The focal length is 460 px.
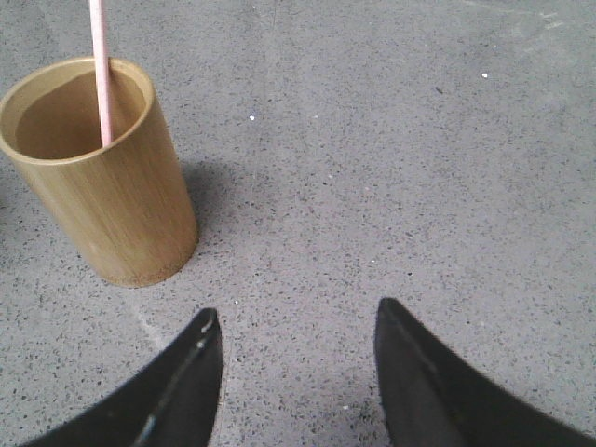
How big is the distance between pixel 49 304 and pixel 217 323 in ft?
0.850

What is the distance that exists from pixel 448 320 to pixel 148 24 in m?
0.435

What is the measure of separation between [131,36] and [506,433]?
1.731 feet

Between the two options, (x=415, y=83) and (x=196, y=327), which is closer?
(x=196, y=327)

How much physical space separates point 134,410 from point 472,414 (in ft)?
0.165

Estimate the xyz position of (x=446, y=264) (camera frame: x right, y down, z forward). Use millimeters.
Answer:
(108, 37, 329)

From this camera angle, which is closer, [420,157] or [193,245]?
[193,245]

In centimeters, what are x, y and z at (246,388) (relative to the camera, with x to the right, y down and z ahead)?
(-3.0, 10.6, 27.8)

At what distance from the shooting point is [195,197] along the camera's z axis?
36.5cm

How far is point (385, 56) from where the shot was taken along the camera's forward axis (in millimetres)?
476

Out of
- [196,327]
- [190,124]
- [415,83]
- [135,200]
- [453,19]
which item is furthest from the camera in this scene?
[453,19]

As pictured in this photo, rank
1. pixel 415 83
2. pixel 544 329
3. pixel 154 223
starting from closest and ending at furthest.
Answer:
pixel 154 223, pixel 544 329, pixel 415 83

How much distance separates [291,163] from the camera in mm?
388

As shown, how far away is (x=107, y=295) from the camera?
314mm

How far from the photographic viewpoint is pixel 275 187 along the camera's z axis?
372 millimetres

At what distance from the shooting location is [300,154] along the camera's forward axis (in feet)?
1.293

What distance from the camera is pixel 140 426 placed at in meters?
0.066

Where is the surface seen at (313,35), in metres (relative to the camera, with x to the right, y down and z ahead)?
(0.020, -0.191, 0.498)

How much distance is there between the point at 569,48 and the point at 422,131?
0.212m

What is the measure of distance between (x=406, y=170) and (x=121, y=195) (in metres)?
0.233

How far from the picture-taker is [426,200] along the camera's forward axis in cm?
36.3

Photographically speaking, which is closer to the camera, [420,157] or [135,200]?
[135,200]

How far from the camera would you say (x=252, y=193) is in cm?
36.8
